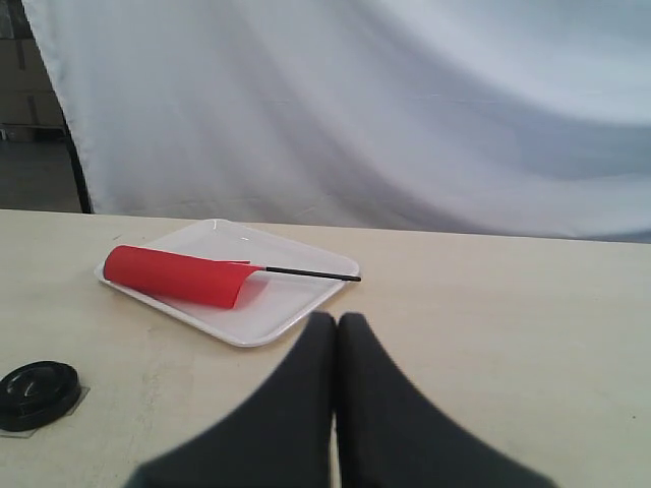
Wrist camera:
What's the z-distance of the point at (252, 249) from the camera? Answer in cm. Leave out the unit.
65.9

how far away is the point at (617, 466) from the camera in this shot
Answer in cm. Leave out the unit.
35.5

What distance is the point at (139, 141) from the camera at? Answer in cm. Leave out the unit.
86.0

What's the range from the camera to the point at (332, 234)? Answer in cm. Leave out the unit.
70.0

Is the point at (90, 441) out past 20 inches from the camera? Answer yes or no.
No.

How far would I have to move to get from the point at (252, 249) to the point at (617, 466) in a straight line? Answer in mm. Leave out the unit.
449

